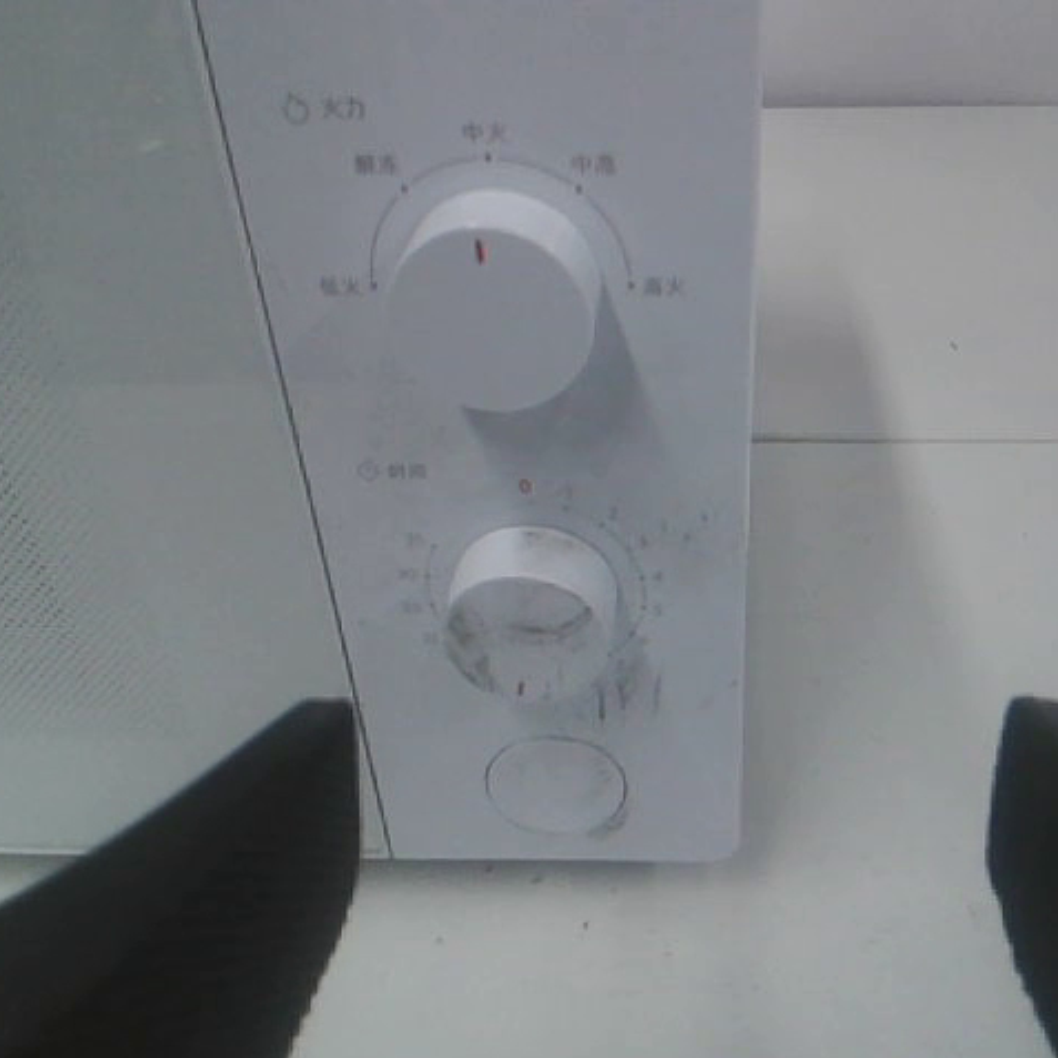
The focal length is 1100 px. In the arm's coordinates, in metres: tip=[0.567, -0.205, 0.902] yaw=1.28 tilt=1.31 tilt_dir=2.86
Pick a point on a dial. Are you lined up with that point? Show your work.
Dial: pixel (533, 597)
Where the gripper would land if it went straight down: below the picture
Gap right in the picture ~ -0.029 m
Gap up in the picture ~ 0.093 m
Picture right, in the arm's axes = (cos(yaw), sin(yaw)) = (cos(1.28), sin(1.28)) = (0.287, 0.958)
Picture up, in the arm's axes = (-sin(yaw), cos(yaw)) = (-0.958, 0.287)
Move = gap right * picture right + gap up * picture up = -0.029 * (0.287, 0.958) + 0.093 * (-0.958, 0.287) = (-0.097, -0.001) m
New position = tip + move = (0.567, -0.205) + (-0.097, -0.001) = (0.470, -0.206) m
Distance to move = sqrt((-0.097)**2 + (-0.001)**2) = 0.097 m
Lined up (within 0.02 m)? 0.097 >= 0.02, so no
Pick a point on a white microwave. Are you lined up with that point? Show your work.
White microwave: pixel (360, 298)
Where the gripper would land if it went straight down: below the picture
Gap right in the picture ~ -0.059 m
Gap up in the picture ~ 0.114 m
Picture right, in the arm's axes = (cos(yaw), sin(yaw)) = (cos(1.28), sin(1.28)) = (0.287, 0.958)
Picture up, in the arm's axes = (-sin(yaw), cos(yaw)) = (-0.958, 0.287)
Move = gap right * picture right + gap up * picture up = -0.059 * (0.287, 0.958) + 0.114 * (-0.958, 0.287) = (-0.126, -0.024) m
New position = tip + move = (0.567, -0.205) + (-0.126, -0.024) = (0.441, -0.229) m
Distance to move = sqrt((-0.126)**2 + (-0.024)**2) = 0.128 m
Lined up (within 0.02 m)? 0.128 >= 0.02, so no
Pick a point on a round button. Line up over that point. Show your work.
Round button: pixel (553, 786)
Where the gripper would land if it went straight down: below the picture
Gap right in the picture ~ -0.029 m
Gap up in the picture ~ 0.105 m
Picture right, in the arm's axes = (cos(yaw), sin(yaw)) = (cos(1.28), sin(1.28)) = (0.287, 0.958)
Picture up, in the arm's axes = (-sin(yaw), cos(yaw)) = (-0.958, 0.287)
Move = gap right * picture right + gap up * picture up = -0.029 * (0.287, 0.958) + 0.105 * (-0.958, 0.287) = (-0.109, 0.002) m
New position = tip + move = (0.567, -0.205) + (-0.109, 0.002) = (0.458, -0.203) m
Distance to move = sqrt((-0.109)**2 + 0.002**2) = 0.109 m
Lined up already (within 0.02 m)? 0.109 >= 0.02, so no
